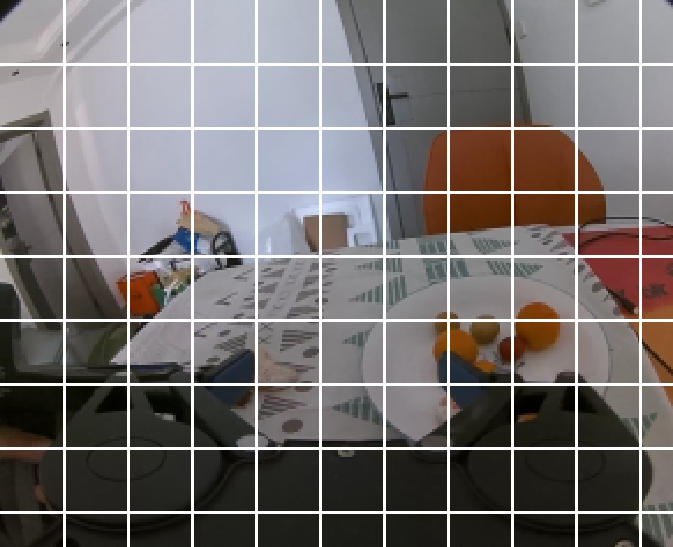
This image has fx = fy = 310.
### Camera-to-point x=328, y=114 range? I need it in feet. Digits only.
4.9

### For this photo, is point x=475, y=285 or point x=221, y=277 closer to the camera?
point x=475, y=285

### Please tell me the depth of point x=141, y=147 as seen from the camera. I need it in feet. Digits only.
5.6

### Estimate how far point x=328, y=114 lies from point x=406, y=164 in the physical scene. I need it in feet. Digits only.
1.6

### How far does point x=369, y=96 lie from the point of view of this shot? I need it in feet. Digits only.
4.6

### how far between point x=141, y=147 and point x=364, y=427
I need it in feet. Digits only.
7.6

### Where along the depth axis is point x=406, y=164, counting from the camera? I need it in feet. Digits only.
5.1

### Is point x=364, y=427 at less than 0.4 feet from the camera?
No

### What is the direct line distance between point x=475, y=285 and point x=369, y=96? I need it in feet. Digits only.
4.8

